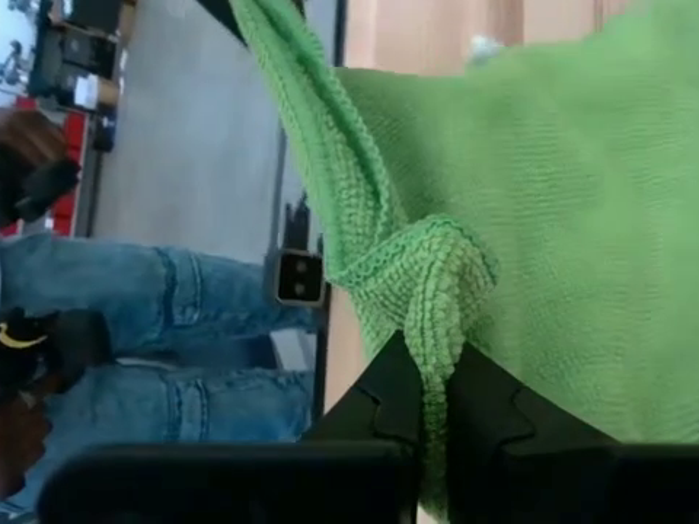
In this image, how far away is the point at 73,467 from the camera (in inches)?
1.42

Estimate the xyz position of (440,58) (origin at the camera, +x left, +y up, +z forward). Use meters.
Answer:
(-0.056, 0.124, 0.286)

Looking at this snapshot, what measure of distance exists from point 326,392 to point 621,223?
10.13 inches

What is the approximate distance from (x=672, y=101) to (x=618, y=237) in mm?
64

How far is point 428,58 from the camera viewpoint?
0.958ft

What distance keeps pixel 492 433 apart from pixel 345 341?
11.63 inches

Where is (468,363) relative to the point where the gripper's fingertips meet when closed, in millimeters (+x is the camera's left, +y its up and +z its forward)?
(-5, 1, -26)

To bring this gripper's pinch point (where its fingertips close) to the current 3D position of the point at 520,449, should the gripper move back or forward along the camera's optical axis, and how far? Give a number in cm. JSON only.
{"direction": "back", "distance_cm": 5.4}

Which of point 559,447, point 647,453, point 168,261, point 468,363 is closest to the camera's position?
point 647,453

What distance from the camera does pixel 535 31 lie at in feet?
0.808

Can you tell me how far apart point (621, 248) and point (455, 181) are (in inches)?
2.81

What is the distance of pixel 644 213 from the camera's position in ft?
0.596

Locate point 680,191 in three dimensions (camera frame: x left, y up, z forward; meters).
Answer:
(-0.132, 0.028, 0.180)

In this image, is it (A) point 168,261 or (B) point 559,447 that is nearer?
(B) point 559,447

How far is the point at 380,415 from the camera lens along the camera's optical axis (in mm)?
64

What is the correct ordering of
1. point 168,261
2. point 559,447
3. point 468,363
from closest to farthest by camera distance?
point 559,447 < point 468,363 < point 168,261

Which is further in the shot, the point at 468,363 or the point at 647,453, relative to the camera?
the point at 468,363

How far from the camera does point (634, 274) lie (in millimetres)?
175

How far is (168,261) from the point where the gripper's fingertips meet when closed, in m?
0.712

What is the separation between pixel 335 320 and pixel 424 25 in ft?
0.705

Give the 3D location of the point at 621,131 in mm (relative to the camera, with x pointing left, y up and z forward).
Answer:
(-113, 54, 190)

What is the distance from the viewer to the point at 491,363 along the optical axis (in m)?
0.082

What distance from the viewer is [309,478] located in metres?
0.035

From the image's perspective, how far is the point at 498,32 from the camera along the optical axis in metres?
0.260

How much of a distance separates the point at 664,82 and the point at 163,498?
23.0 cm

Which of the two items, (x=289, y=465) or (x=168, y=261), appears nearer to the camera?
(x=289, y=465)
